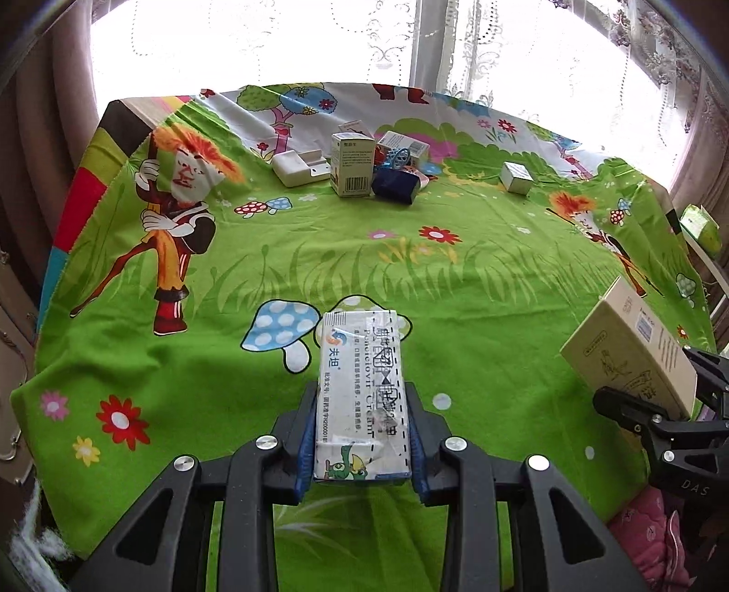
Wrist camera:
**Question:** ok so pixel column 257, row 249 and pixel column 367, row 338, which one is further away from the camera in this shot
**Answer:** Pixel column 257, row 249

**Question:** ok so pixel column 232, row 155 and pixel column 520, row 362, which one is further away from the camera in this shot
**Answer:** Pixel column 232, row 155

**Question:** ok so pixel column 271, row 335 and pixel column 243, row 181, which one is further away from the camera in this shot
**Answer:** Pixel column 243, row 181

**Question:** what is distance of pixel column 484, row 323 to the camera
**Answer:** 184 millimeters

**Question:** Q: distance between pixel column 257, row 249 and pixel column 243, row 181?
**Answer:** 138 millimeters

